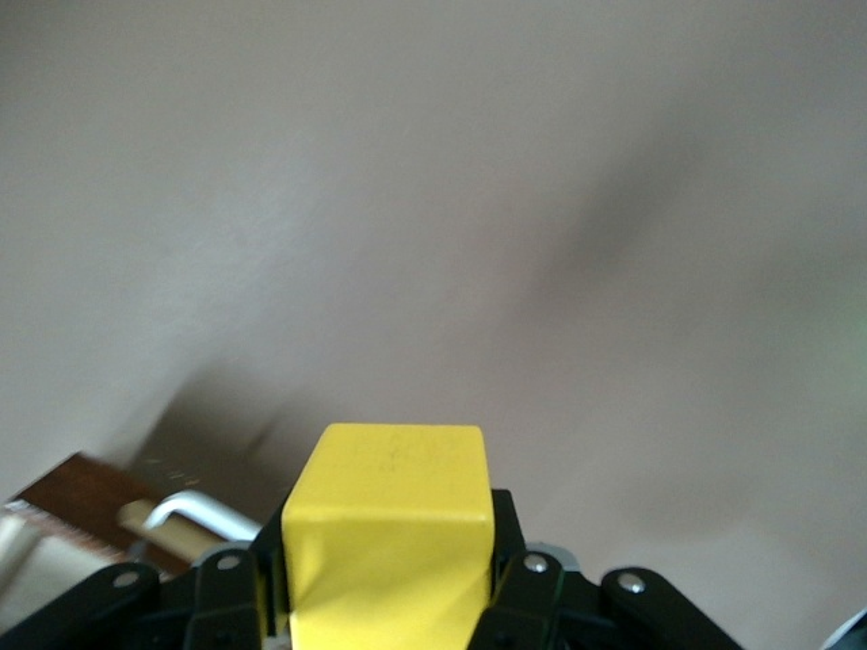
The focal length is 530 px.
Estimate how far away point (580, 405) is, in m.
0.551
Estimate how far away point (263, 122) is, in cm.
47.3
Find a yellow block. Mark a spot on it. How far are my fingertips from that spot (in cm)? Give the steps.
Where the fingertips would meet: at (402, 517), depth ~ 16.4 cm
Yellow block: at (389, 511), depth ~ 11.8 cm
Ahead = object depth - fingertip depth = 11.8 - 16.4 = -4.6 cm
Right of the fingertips ~ 0.0 cm
Down from the fingertips ~ -1.8 cm
Total distance = sqrt(ahead**2 + right**2 + down**2) = sqrt((-4.6)**2 + 0.0**2 + (-1.8)**2) = 4.9 cm
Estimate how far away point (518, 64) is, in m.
0.473
